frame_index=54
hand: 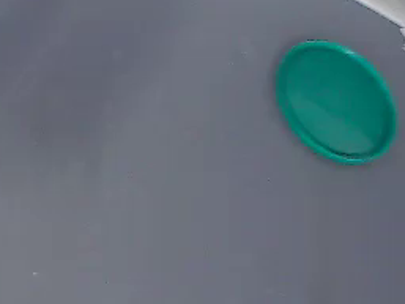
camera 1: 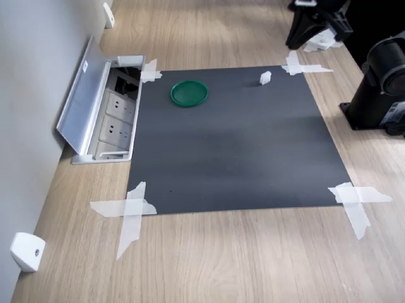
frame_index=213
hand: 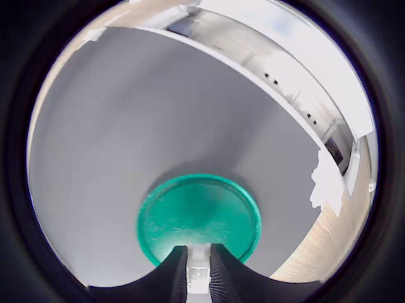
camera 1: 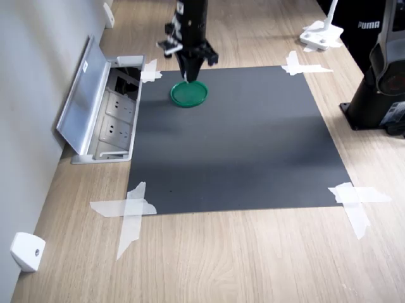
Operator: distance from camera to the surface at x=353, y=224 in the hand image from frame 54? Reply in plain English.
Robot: Depth: 25 centimeters.
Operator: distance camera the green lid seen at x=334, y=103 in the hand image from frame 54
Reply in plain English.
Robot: About 27 centimeters from the camera.
